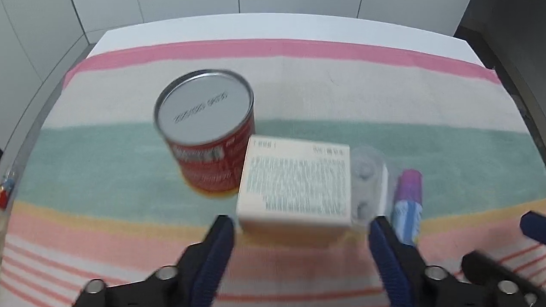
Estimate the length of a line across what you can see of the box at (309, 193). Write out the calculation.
Actual span ~ 5.1 cm
Edges: (240, 186), (350, 198)
Apparent span = sqrt((350 - 240)**2 + (198 - 186)**2) = 111 px
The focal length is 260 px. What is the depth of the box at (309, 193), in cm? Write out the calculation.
Depth = focal length * actual span / apparent span = 260 * 5.1 / 111 = 11.9 cm
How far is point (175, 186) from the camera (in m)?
0.166
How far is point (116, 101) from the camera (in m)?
0.202
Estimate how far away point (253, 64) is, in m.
0.238
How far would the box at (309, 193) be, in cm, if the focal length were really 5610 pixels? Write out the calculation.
Depth = focal length * actual span / apparent span = 5610 * 5.1 / 111 = 257.8 cm
